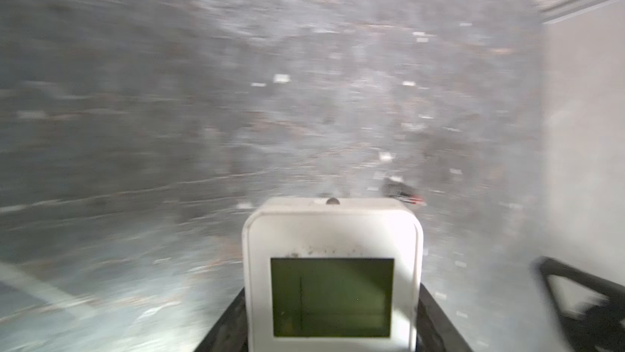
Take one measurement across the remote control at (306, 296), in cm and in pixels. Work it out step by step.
Actual size ≈ 5.3 cm
Edges: (244, 296), (418, 296)
Apparent size = 418 - 244 = 174 px
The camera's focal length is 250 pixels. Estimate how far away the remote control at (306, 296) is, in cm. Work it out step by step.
Depth = focal length · actual size / apparent size = 250 · 5.3 / 174 = 7.6 cm
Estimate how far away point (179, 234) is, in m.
0.13
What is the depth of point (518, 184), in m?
0.43
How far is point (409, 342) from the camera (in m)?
0.08
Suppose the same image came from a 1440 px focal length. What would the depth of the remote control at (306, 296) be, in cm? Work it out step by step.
Depth = focal length · actual size / apparent size = 1440 · 5.3 / 174 = 43.9 cm
